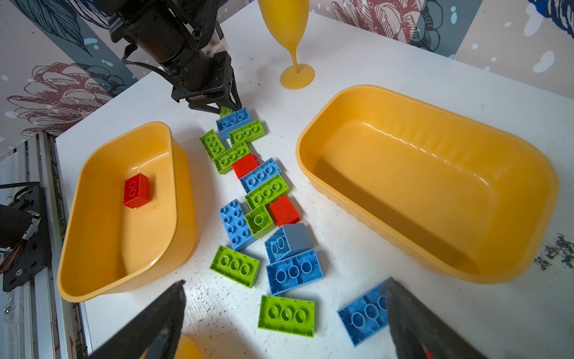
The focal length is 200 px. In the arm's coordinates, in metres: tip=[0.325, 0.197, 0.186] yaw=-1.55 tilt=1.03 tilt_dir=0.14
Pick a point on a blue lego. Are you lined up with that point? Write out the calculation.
Blue lego: at (233, 120)
Going straight down, the gripper lands at: (312, 300)
Error right in the picture ≈ -0.128 m
Error up in the picture ≈ 0.280 m
Picture right, in the arm's axes = (cos(yaw), sin(yaw)) = (cos(-1.55), sin(-1.55)) = (0.021, -1.000)
Picture up, in the arm's axes = (-sin(yaw), cos(yaw)) = (1.000, 0.021)
Move = error right × picture right + error up × picture up = -0.128 × (0.021, -1.000) + 0.280 × (1.000, 0.021) = (0.277, 0.134) m
Goal = tip + move = (0.325, 0.197) + (0.277, 0.134) = (0.602, 0.331) m
Length of the move = √(0.277² + 0.134²) = 0.308 m
Lined up (within 0.02 m)? 0.308 ≥ 0.02, so no
